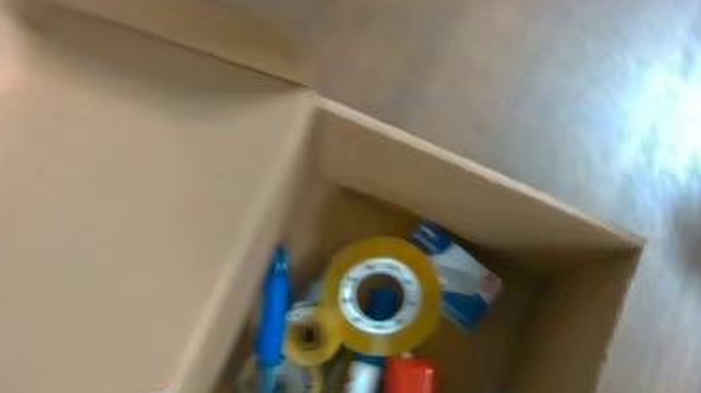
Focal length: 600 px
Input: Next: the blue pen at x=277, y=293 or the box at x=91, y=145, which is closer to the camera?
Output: I'd say the box.
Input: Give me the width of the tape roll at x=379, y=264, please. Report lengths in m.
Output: I'd put it at 0.054 m.
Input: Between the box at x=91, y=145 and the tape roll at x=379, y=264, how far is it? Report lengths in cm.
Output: The distance is about 13.4 cm.
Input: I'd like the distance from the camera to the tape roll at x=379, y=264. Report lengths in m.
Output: 0.281 m, roughly.
